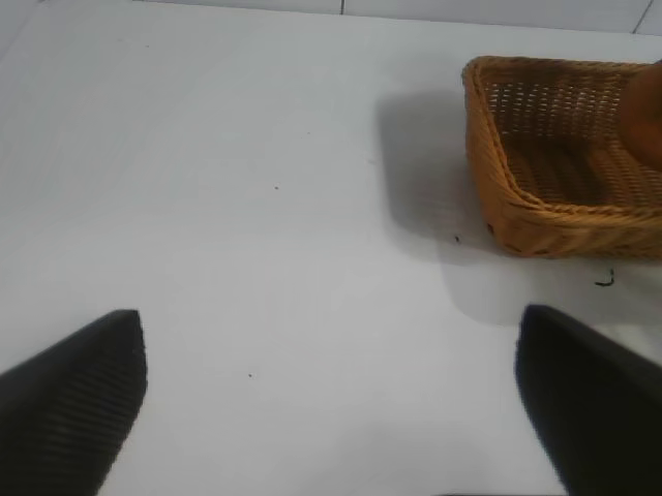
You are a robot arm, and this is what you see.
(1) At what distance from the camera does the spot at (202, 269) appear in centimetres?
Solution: About 45.8 centimetres
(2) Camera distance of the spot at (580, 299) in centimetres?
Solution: About 46.6 centimetres
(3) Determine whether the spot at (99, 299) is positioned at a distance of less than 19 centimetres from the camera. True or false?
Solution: False
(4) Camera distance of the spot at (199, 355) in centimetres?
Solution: About 40.9 centimetres
